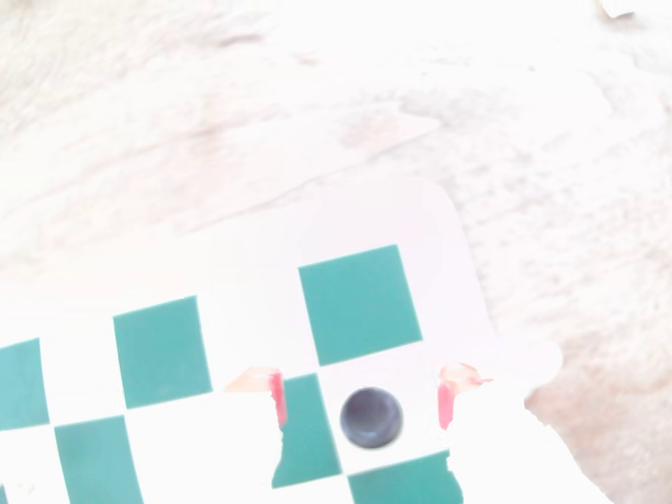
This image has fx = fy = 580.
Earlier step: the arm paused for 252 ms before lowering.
- checking depth order, point column 536, row 210 or the point near column 371, row 417 nearer the camera? Answer in a sentence.
- Of point column 536, row 210 and the point near column 371, row 417, the lower depth value goes to the point near column 371, row 417.
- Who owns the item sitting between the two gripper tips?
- The photo can't tell me that.
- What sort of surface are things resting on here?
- A green and white checkered board lies on a pale, streaky surface.
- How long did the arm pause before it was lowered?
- It paused for 252 ms.
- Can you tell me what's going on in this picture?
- In a very bright, washed-out view, two pink-edged gripper tips sit on either side of a small dark round object on a green and white checkered board.
